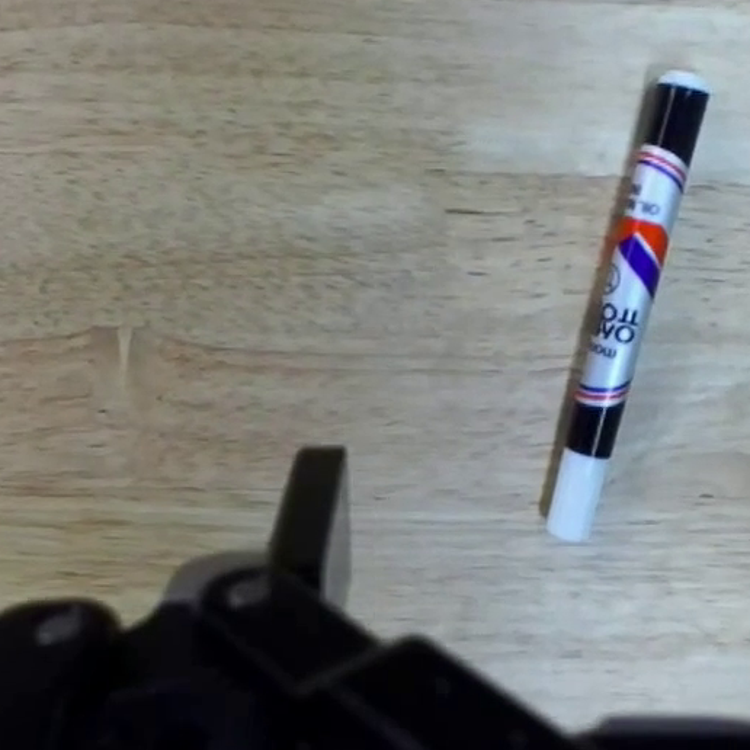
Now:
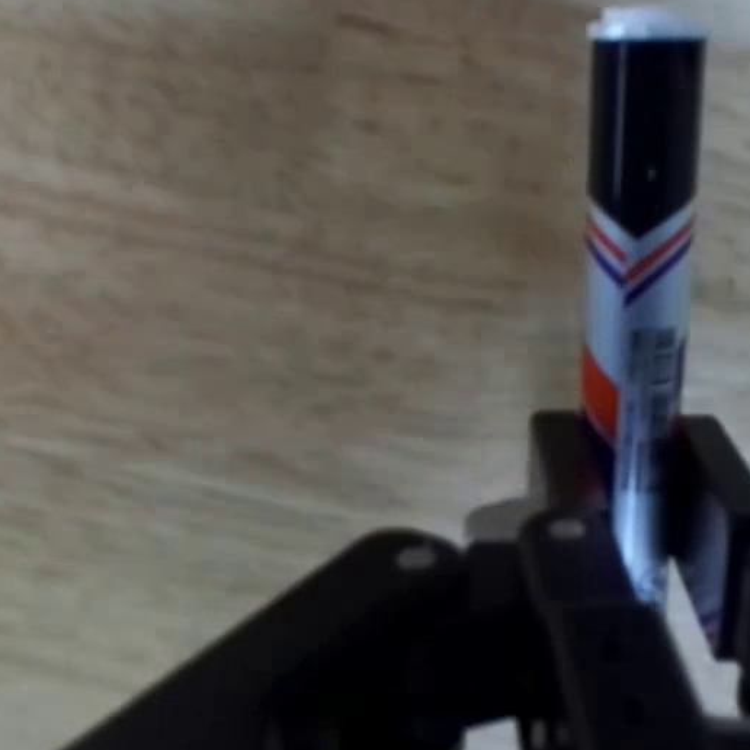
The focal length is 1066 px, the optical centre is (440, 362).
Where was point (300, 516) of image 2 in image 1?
[476, 524]
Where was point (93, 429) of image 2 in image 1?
hidden
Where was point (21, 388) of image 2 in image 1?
[284, 480]
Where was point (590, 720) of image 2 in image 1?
on the gripper
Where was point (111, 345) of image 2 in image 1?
[337, 441]
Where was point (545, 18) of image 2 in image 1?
[573, 187]
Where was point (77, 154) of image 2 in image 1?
[298, 328]
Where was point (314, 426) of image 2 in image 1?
[474, 465]
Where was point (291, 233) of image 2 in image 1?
[440, 349]
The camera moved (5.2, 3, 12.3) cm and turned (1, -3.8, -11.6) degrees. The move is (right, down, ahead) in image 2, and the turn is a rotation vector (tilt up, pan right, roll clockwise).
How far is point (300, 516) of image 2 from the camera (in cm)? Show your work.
In image 1: (476, 524)
Lens distortion: small
With the camera's turn undone = (476, 524) rotated by (-1, 3.8, 11.6) degrees = (511, 555)
Disparity in x = 511 - 300 = 211 px
Pixels from centre = 511 - 440 = 71 px
Depth = (focal length * move right - pixels from centre * move ahead) / disparity = (1066 * 5.2 - 71 * 12.3) / 211 = (5543.2 - 873.3) / 211 = 4669.9 / 211 = 22.1 cm
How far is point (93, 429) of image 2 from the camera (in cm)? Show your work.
In image 1: hidden, so can't triangulate
Estimated depth ~ 22.1 cm
